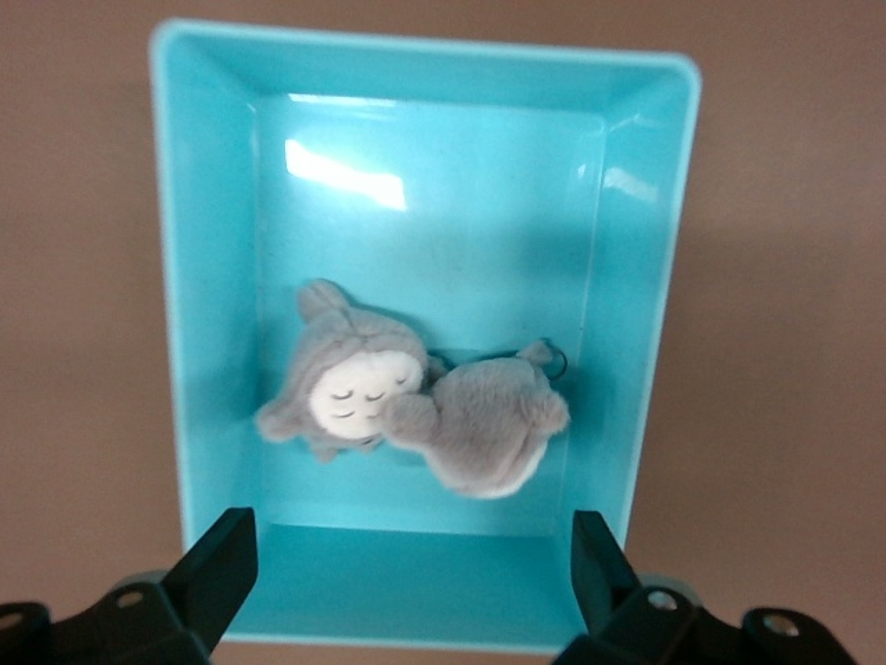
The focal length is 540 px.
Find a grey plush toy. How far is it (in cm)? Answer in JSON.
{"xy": [487, 419], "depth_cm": 29.9}
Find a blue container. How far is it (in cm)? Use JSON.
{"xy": [485, 190], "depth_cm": 34.4}
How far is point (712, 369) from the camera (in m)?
0.377
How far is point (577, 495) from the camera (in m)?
0.365
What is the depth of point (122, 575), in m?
0.413
